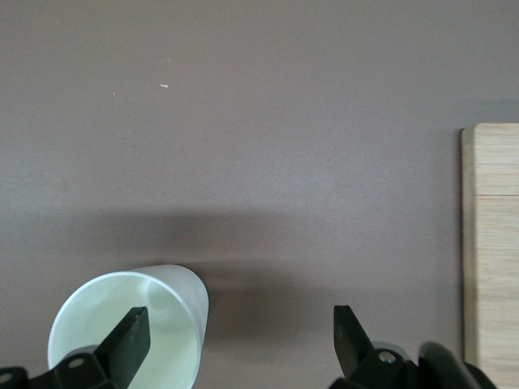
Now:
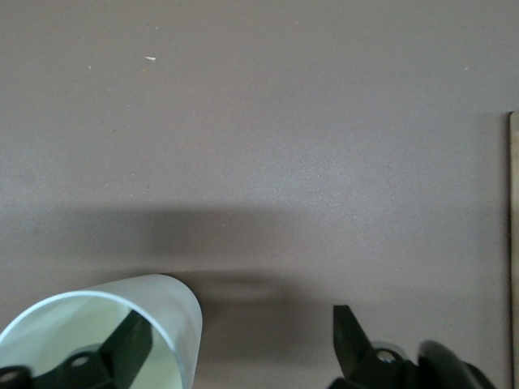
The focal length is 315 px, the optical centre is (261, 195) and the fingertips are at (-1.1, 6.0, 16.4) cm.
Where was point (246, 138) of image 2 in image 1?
[244, 151]
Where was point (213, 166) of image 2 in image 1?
[217, 175]
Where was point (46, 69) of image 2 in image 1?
[78, 95]
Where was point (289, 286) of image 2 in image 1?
[280, 274]
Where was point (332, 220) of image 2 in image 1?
[315, 219]
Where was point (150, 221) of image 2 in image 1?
[164, 221]
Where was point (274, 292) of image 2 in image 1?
[268, 279]
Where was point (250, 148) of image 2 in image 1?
[247, 160]
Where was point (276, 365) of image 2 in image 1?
[271, 341]
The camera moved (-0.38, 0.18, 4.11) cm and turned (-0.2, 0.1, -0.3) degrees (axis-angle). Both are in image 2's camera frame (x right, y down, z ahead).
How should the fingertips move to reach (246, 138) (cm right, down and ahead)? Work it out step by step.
Same point in image 1: (244, 151)
Lens distortion: small
Corrected for the turn = (244, 151) rotated by (0.2, -0.1, 0.3) degrees = (244, 150)
Shift in y = 150 − 138 = 12 px
Pixels from centre = 150 − 195 = -45 px
Depth = (focal length × move down − pixels from centre × move ahead) ÷ shift = (315 × 0.18 − (-45) × 4.11) ÷ 12 = (56.7 − (-184.95)) ÷ 12 = 241.65 ÷ 12 = 20.1 cm
Right of the camera = (x − centre x) × depth ÷ focal length = (246 − 261) × 20.1 ÷ 315 = -1.0 cm
Down from the camera = (y − centre y) × depth ÷ focal length = (138 − 195) × 20.1 ÷ 315 = -3.6 cm
Offset = (right, down, depth) − fingertips = (-1.0, -3.6, 20.1) − (-1.1, 6.0, 16.4) = (0.1, -9.6, 3.7) cm
Between the fingers? no
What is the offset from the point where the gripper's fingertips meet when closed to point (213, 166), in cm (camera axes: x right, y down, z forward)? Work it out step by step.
Same point in image 1: (217, 175)
Lens distortion: small
Corrected for the turn = (217, 175) rotated by (0.2, -0.1, 0.3) degrees = (217, 174)
Shift in y = 174 − 166 = 8 px, too small to triangulate
Estimated depth ≈ 19.5 cm
Right of the camera = (x − centre x) × depth ÷ focal length = (213 − 261) × 19.5 ÷ 315 = -3.0 cm
Down from the camera = (y − centre y) × depth ÷ focal length = (166 − 195) × 19.5 ÷ 315 = -1.8 cm
Offset = (right, down, depth) − fingertips = (-3.0, -1.8, 19.5) − (-1.1, 6.0, 16.4) = (-1.9, -7.8, 3.1) cm
Between the fingers? no
